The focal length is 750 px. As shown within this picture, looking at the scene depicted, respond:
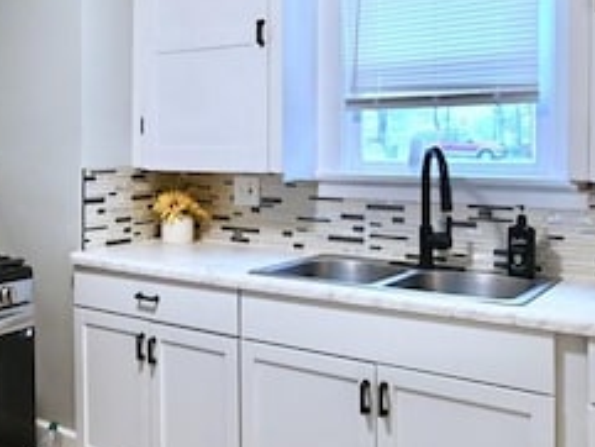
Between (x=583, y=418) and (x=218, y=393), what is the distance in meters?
1.08

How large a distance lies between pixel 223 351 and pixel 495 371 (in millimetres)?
849

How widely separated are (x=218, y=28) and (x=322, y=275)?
3.24 ft

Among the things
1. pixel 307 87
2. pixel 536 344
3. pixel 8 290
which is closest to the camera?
pixel 536 344

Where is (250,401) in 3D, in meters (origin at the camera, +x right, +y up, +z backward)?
(-0.16, -0.55, -2.42)

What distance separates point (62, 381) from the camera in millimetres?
2925

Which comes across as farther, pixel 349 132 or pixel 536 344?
pixel 349 132

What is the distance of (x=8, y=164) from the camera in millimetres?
3004

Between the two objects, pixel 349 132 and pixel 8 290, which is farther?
pixel 349 132

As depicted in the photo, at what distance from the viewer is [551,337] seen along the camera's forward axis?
198 cm

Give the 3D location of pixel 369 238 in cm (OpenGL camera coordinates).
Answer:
(25, -5, -285)

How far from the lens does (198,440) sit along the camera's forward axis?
99.9 inches

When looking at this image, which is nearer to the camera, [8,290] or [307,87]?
[8,290]

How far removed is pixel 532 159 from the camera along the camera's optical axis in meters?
2.62

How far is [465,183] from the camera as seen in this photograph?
2.66 meters

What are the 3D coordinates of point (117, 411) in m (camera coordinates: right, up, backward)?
(-0.66, -0.67, -2.73)

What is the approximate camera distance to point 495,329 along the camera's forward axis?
2.03 meters

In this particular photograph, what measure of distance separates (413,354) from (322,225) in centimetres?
90

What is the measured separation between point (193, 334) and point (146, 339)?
0.69 ft

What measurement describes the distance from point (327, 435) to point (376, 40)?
1.42 metres

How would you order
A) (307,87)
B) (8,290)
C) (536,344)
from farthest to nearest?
(307,87) > (8,290) > (536,344)

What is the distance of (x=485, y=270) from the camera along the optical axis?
8.56 feet

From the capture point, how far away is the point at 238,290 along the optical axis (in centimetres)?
241
